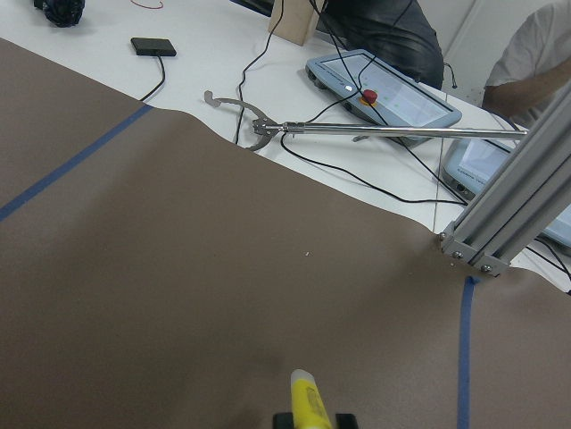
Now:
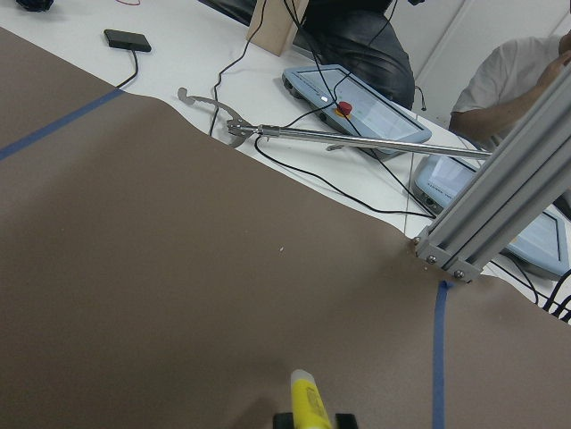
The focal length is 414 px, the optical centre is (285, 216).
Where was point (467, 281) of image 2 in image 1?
[495, 275]
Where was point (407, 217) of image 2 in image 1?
[437, 205]
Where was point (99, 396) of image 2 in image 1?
[145, 404]
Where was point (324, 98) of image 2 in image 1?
[348, 88]
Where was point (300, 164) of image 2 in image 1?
[326, 159]
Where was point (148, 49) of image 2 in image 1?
[173, 53]
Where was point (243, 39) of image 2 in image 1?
[265, 32]
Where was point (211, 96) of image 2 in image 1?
[236, 96]
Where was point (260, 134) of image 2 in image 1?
[285, 131]
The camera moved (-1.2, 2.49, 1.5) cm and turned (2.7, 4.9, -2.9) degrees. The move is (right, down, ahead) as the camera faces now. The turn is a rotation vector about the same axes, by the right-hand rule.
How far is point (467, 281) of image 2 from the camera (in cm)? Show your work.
Same point in image 1: (495, 275)
Lens distortion: small
With the camera's turn undone = (495, 275) rotated by (-2.7, -4.9, 2.9) degrees = (450, 302)
Shift in y = 302 − 281 = 21 px
Pixels from centre = 302 − 216 = 86 px
Depth = (focal length × move down − pixels from centre × move ahead) ÷ shift = (414 × 2.49 − 86 × 1.5) ÷ 21 = (1030.86 − 129) ÷ 21 = 901.86 ÷ 21 = 42.9 cm
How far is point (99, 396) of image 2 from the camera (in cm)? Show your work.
Same point in image 1: (145, 404)
Lens distortion: small
With the camera's turn undone = (145, 404) rotated by (-2.7, -4.9, 2.9) degrees = (90, 426)
Shift in y = 426 − 396 = 30 px
Pixels from centre = 426 − 216 = 210 px
Depth = (focal length × move down − pixels from centre × move ahead) ÷ shift = (414 × 2.49 − 210 × 1.5) ÷ 30 = (1030.86 − 315) ÷ 30 = 715.86 ÷ 30 = 23.9 cm
